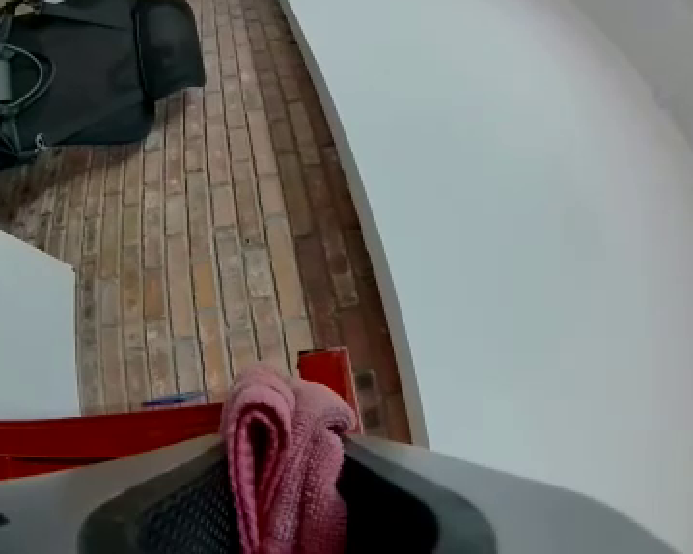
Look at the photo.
the cloth at 280,479/the spot at 516,72 closer to camera	cloth at 280,479
distance from camera to the spot at 537,118 (millimeters)	682
distance from the spot at 186,483 to the cloth at 280,479 (millimeters)	30
